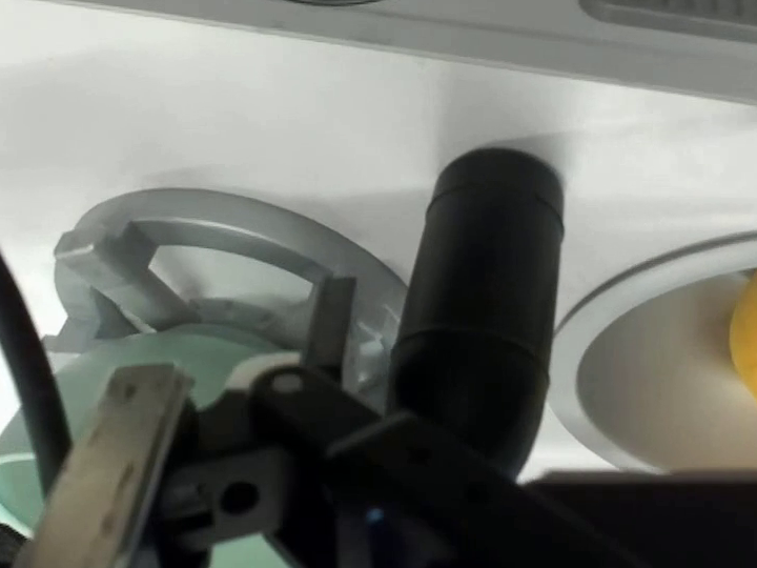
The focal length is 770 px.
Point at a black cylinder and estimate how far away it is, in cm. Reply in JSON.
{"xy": [478, 313], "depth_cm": 15.9}
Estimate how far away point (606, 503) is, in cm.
9.1
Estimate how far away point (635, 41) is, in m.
0.180
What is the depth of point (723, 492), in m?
0.093
